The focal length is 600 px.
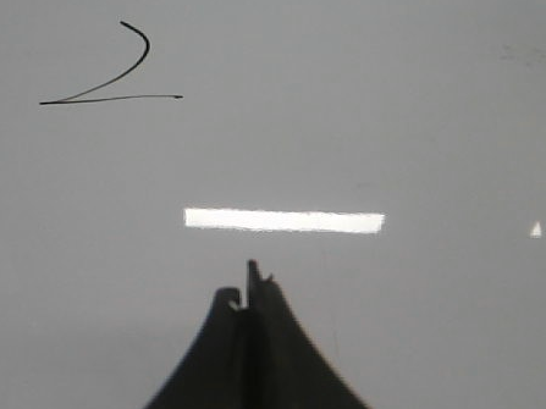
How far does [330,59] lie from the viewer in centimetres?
39.6

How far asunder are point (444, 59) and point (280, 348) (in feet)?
1.155

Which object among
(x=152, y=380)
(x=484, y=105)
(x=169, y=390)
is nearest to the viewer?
(x=169, y=390)

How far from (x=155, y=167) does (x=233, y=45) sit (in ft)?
0.316

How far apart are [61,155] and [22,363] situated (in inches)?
4.99

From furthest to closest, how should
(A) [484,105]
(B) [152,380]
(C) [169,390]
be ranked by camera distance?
(A) [484,105]
(B) [152,380]
(C) [169,390]

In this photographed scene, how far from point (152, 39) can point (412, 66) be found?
173 millimetres

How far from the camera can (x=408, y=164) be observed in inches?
15.34

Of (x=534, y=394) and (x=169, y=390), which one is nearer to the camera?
(x=169, y=390)

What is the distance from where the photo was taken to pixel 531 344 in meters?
0.381

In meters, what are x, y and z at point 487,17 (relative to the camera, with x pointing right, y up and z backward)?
(0.144, 0.126, -0.408)

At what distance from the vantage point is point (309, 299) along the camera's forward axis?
1.227 ft

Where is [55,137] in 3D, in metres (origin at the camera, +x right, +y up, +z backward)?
(-0.138, 0.043, -0.375)

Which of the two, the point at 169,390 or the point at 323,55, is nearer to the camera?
the point at 169,390

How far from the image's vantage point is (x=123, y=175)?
375 millimetres

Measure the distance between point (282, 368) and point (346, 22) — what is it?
35.0cm

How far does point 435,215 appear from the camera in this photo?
0.387 m

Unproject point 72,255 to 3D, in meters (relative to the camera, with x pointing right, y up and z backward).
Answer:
(-0.123, -0.032, -0.367)

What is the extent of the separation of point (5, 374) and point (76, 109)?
0.544ft

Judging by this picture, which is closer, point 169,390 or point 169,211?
point 169,390

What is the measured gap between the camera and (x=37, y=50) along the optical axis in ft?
1.252

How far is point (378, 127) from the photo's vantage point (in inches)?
15.41

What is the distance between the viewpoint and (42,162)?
0.373 m
